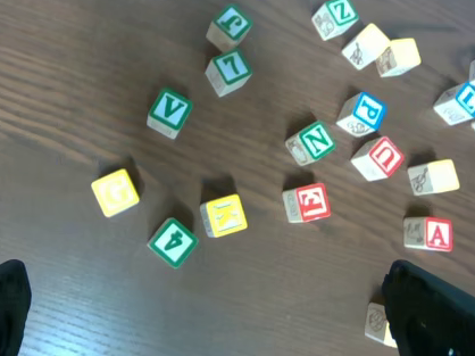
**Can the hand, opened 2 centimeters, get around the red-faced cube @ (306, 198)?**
No.

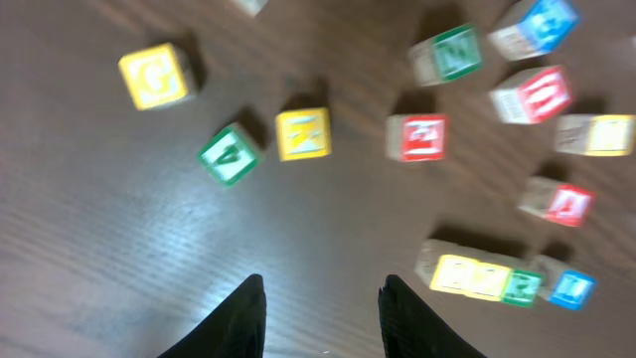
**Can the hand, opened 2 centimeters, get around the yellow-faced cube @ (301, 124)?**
No.

